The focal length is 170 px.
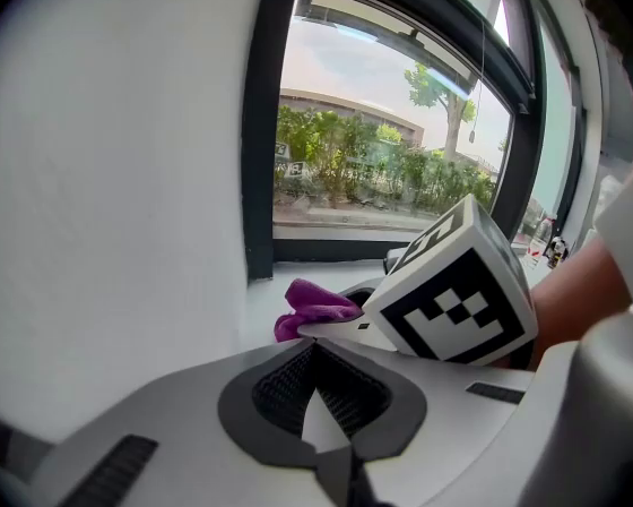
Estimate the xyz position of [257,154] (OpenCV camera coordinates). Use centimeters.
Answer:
(-7.4, -12.5, 19.1)

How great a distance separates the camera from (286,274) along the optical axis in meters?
0.307

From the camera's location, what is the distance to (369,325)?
0.388ft

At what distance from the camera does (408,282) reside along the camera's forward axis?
0.214 ft

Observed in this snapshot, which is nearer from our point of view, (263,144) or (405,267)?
(405,267)

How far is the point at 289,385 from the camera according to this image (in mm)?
74

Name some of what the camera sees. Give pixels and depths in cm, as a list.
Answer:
- cloth [311, 307]: 17.3 cm

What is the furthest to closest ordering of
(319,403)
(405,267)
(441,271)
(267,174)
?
(267,174), (319,403), (405,267), (441,271)

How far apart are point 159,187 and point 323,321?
0.161 metres

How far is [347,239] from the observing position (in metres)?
0.348

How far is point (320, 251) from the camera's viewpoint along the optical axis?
0.343m

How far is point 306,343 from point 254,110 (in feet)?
0.807

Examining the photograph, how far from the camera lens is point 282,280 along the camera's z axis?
0.959ft

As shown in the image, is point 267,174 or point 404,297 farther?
point 267,174

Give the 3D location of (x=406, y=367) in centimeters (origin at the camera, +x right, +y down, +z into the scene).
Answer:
(4.3, 5.4, 6.7)

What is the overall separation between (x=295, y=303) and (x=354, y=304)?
0.208 ft

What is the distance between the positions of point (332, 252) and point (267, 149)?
8.95 inches

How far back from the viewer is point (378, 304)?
0.075 meters
